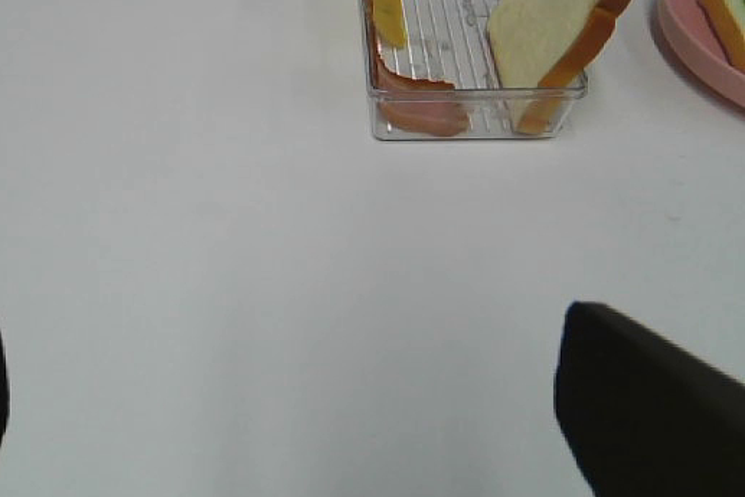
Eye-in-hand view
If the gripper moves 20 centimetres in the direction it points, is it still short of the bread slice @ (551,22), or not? yes
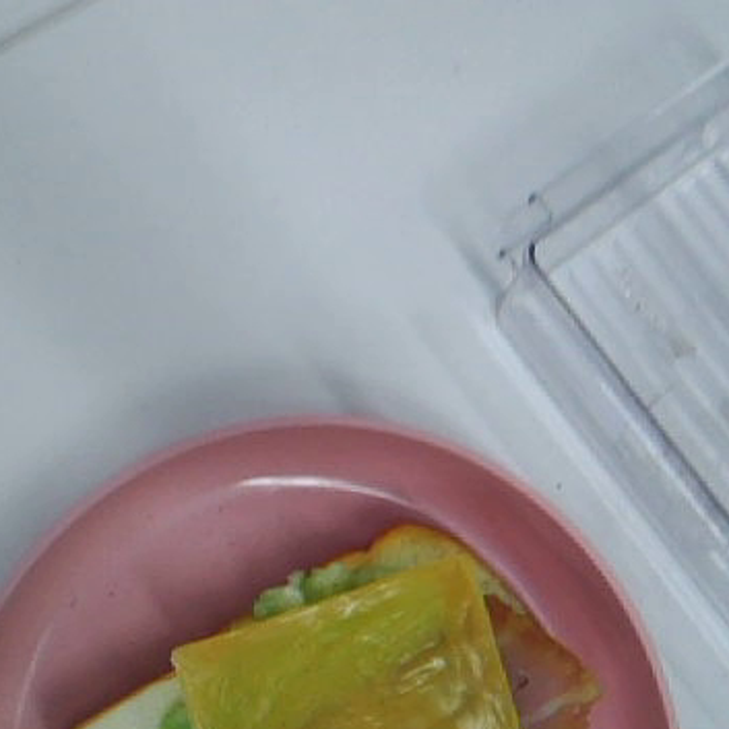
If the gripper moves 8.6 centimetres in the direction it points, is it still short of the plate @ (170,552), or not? yes
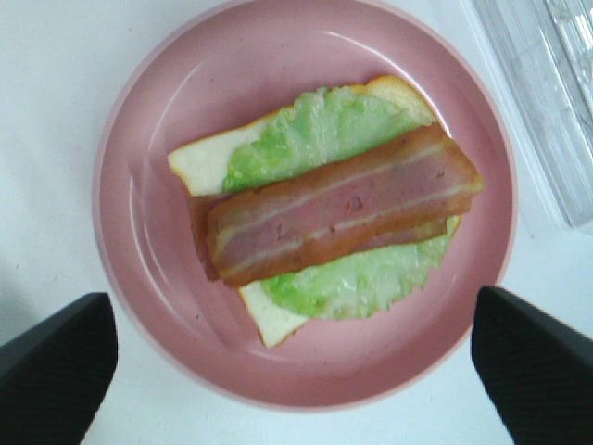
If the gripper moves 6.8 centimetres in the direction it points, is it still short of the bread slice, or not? yes
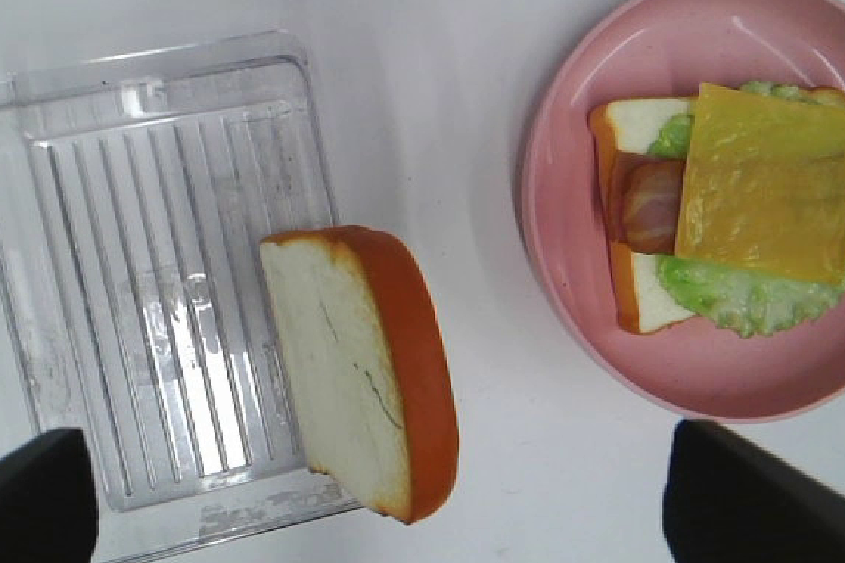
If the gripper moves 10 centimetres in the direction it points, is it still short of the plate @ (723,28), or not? yes
